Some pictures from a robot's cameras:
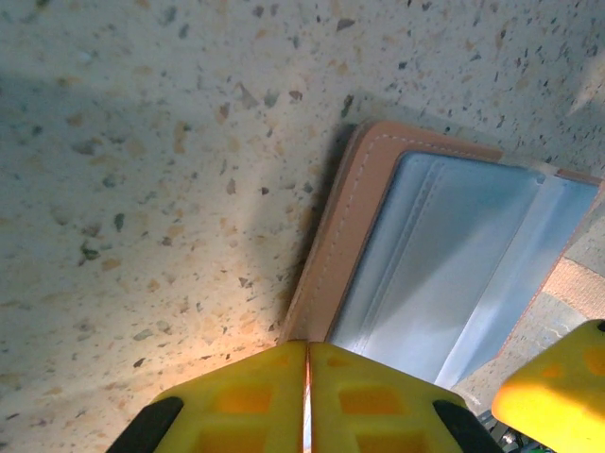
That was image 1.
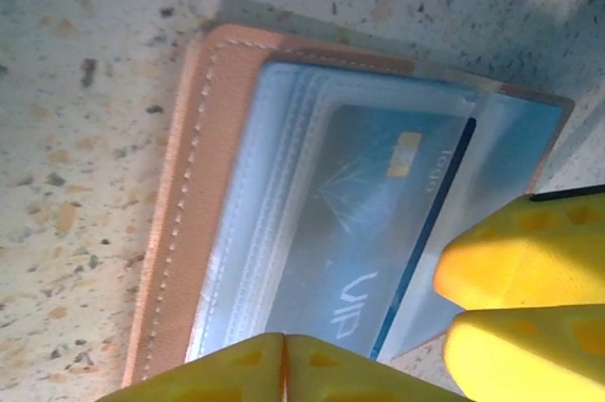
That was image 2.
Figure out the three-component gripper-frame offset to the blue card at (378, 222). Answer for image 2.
Right by 0.9 in, then up by 0.5 in, then forward by 1.3 in.
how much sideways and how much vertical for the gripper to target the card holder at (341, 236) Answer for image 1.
Right by 0.3 in, then up by 1.4 in.
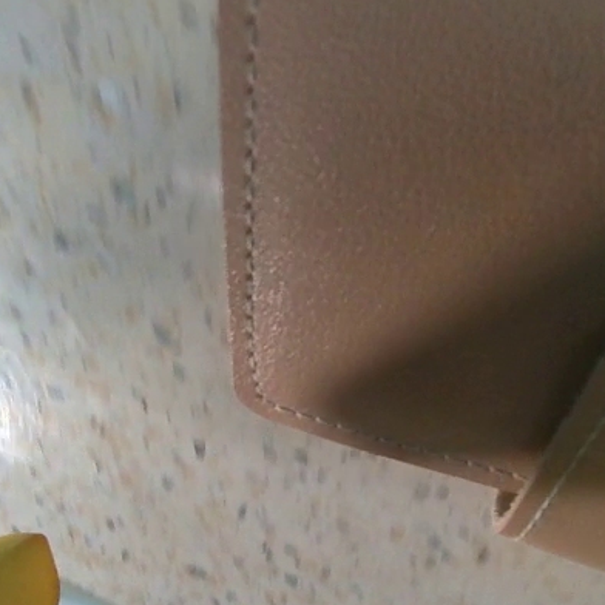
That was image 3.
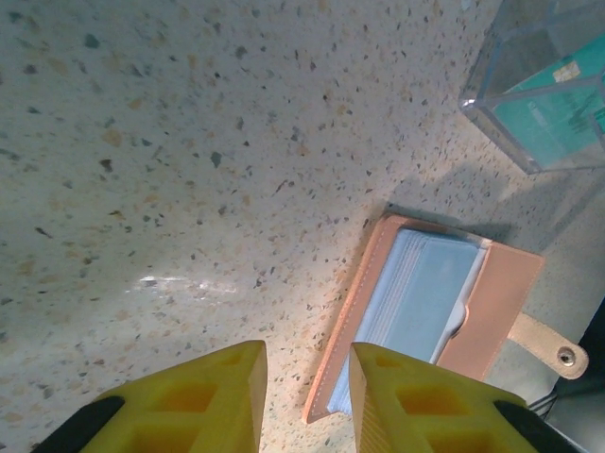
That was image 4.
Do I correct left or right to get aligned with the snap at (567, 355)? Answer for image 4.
Right.
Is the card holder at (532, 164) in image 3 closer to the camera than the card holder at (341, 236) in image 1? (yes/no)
Yes.
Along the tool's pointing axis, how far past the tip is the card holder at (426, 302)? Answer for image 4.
3.0 in.
